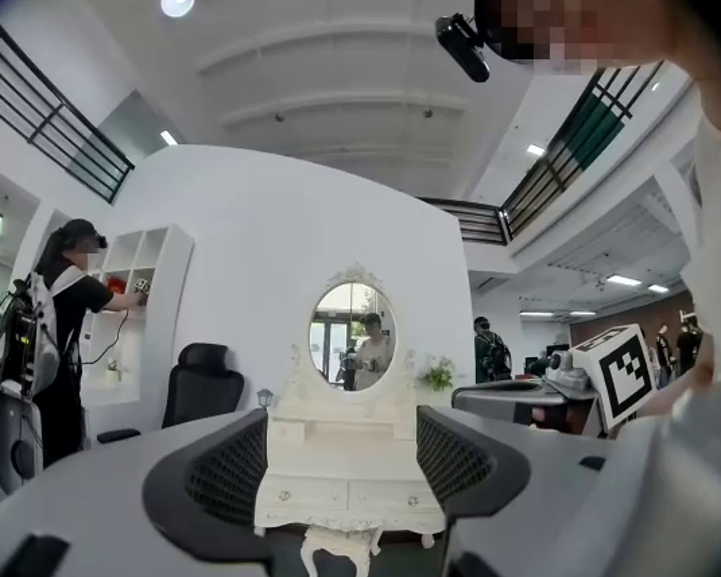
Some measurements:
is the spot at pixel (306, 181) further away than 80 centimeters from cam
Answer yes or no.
Yes.
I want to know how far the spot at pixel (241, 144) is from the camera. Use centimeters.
Approx. 381.0 centimeters.
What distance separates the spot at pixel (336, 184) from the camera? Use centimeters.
Approx. 138.0 centimeters.
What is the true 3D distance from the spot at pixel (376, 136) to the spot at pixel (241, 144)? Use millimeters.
Approx. 3070 millimeters.
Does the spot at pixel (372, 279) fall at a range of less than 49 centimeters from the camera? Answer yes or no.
No.
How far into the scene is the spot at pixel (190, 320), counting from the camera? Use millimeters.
Approx. 1066 millimeters.
